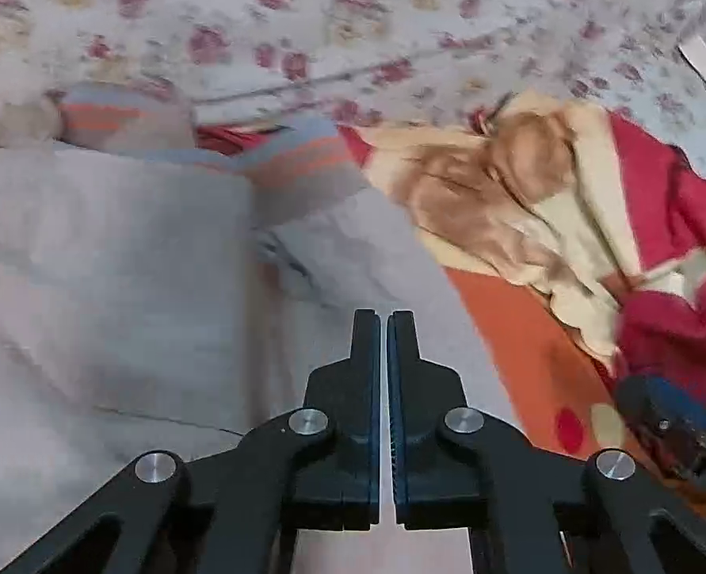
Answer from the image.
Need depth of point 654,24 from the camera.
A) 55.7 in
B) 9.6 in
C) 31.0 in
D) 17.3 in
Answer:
D) 17.3 in
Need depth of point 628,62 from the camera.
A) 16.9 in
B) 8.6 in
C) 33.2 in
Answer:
A) 16.9 in
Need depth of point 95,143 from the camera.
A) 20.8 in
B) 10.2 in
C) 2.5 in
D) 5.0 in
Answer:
B) 10.2 in
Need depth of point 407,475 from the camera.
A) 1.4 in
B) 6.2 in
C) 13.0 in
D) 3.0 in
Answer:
D) 3.0 in
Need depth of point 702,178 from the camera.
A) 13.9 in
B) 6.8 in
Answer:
A) 13.9 in
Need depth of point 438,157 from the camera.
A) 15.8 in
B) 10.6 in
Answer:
A) 15.8 in
